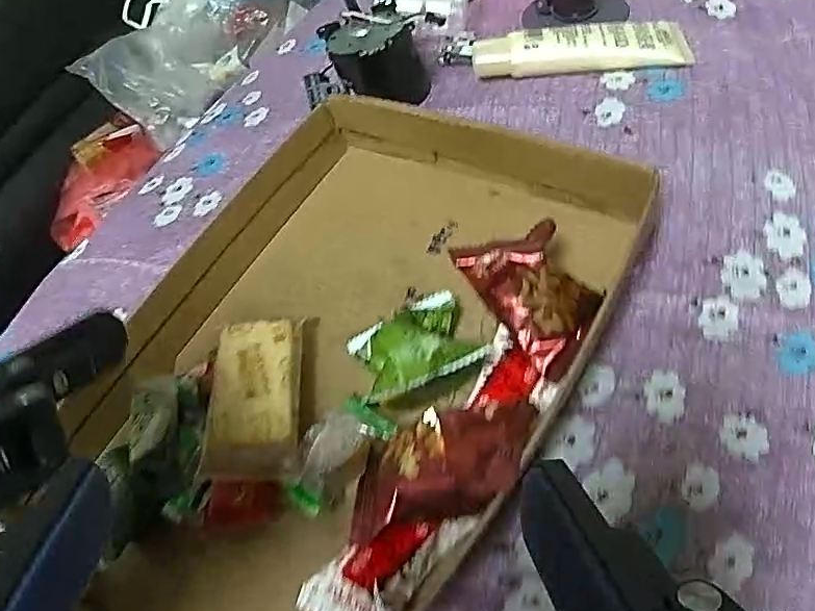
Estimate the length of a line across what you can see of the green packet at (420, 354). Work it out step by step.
Physical size ~ 3.2 cm
Edge pixels: (401, 309), (432, 381)
Size in the image = sqrt((432 - 401)**2 + (381 - 309)**2) = 78 px
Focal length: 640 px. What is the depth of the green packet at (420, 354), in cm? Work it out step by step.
Distance from the camera = focal length * physical size / size in the image = 640 * 3.2 / 78 = 26.3 cm
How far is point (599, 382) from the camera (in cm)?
23.7
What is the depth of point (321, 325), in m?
0.311
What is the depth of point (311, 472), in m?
0.243
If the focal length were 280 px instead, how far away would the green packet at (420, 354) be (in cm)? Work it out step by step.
Distance from the camera = focal length * physical size / size in the image = 280 * 3.2 / 78 = 11.5 cm
